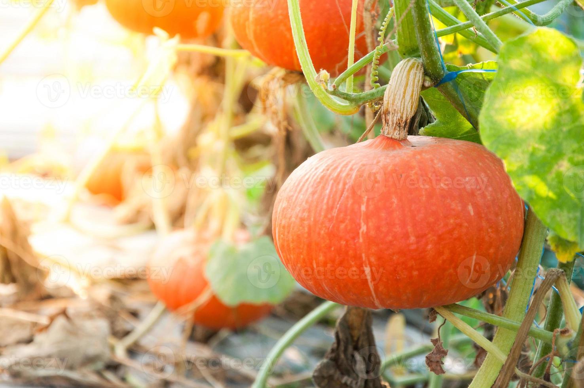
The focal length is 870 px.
Width of the small orange pumpkin at column 193, row 283 please. Report lengths in centimetres. Number only. -> 17.8
Let me know whether the green leaf at column 248, row 273 exceeds 20 cm in width. -> No.
What's the minimum gripper opening that fits around the pumpkin stem at column 402, row 98 in centimetres? Number only. -> 2.6
wondering how long the large foreground pumpkin at column 399, row 223 is
Report lengths in centimetres. Number only. -> 18.7
Need to know how long the pumpkin stem at column 402, row 98 is before moving on. Report lengths in centimetres. Number only. -> 6.3
